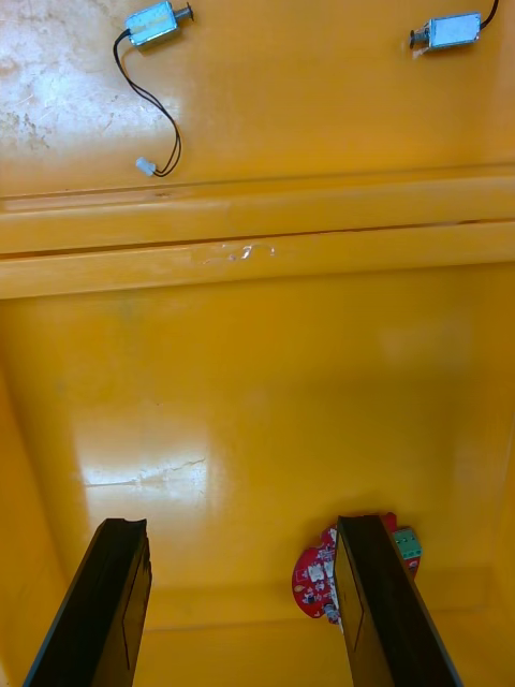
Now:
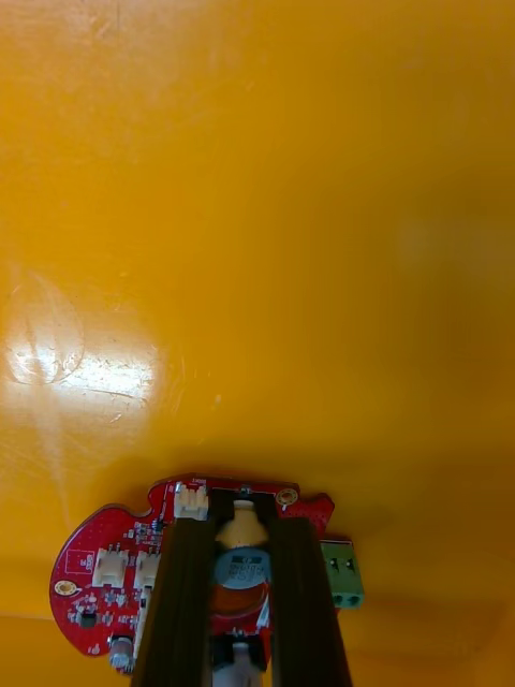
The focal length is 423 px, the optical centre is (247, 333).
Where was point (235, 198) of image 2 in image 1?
[346, 420]
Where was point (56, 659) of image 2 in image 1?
[271, 641]
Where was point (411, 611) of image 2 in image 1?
[445, 578]
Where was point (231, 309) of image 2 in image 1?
[347, 454]
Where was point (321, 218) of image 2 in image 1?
[374, 421]
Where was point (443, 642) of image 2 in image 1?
[466, 596]
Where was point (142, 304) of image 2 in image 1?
[315, 457]
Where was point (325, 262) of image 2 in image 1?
[377, 434]
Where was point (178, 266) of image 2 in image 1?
[328, 443]
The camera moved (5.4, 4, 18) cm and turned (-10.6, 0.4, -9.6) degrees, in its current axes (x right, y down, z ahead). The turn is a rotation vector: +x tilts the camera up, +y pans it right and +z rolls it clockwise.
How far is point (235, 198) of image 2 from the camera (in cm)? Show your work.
In image 1: (346, 420)
Lens distortion: small
Without the rotation = (346, 420) rotated by (10.6, -0.4, 9.6) degrees = (332, 355)
Shift in y = 355 - 198 = 157 px
Pixels from centre = 355 - 333 = 22 px
Depth = (focal length · move down - pixels from centre · move ahead) / shift = (423 · 4 - 22 · 18) / 157 = (1692 - 396) / 157 = 1296 / 157 = 8.3 cm
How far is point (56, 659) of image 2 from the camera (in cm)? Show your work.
In image 1: (271, 641)
Lens distortion: too large to triangulate
Depth by eye ≈ 15.7 cm
